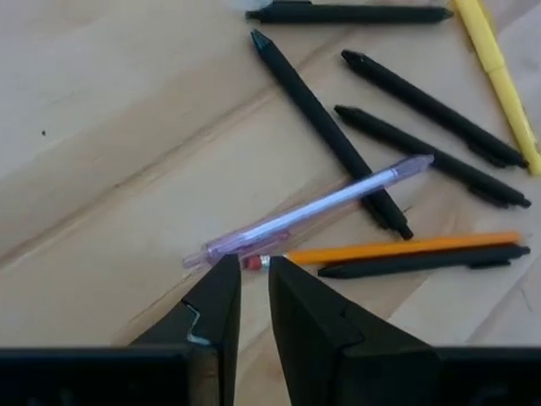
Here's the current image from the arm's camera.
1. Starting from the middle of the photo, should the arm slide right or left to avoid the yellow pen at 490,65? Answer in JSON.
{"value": "left"}
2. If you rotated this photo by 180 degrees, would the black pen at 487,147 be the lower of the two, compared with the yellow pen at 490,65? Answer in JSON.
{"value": "no"}
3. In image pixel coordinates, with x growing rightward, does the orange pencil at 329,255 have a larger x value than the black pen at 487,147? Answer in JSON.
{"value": "no"}
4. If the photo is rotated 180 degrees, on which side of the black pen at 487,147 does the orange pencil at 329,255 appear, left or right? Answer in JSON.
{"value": "right"}
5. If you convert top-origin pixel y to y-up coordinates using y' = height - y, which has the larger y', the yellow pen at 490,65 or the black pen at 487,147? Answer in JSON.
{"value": "the yellow pen"}
